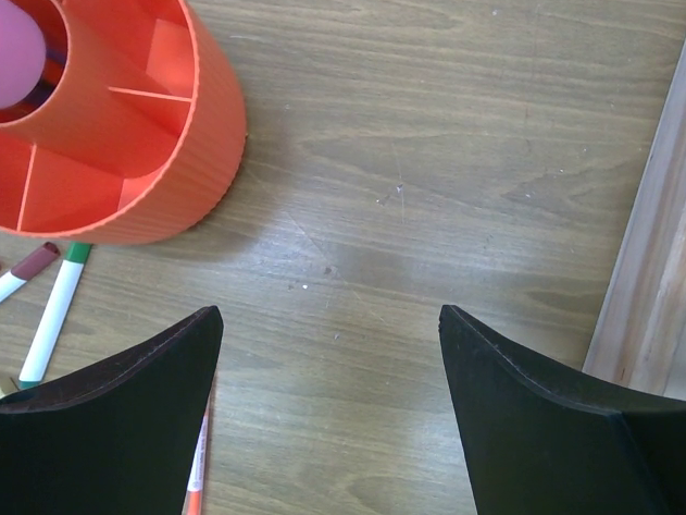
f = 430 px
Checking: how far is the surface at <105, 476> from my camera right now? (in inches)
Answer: 3.1 inches
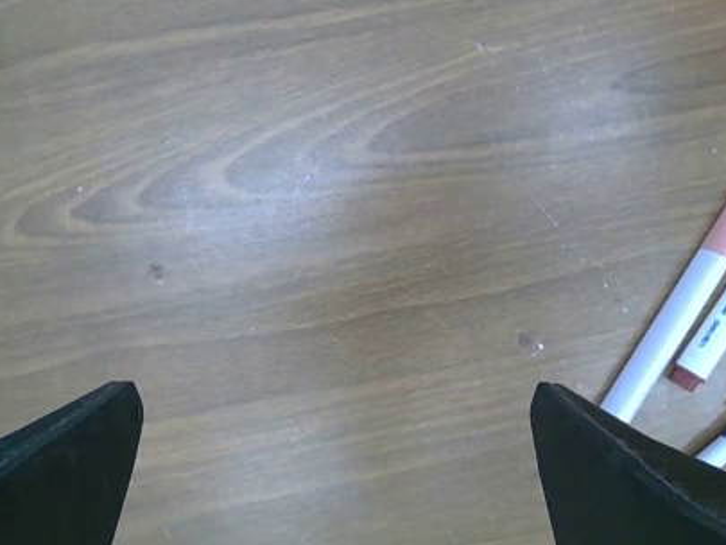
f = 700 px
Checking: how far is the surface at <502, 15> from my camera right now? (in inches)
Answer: 10.6 inches
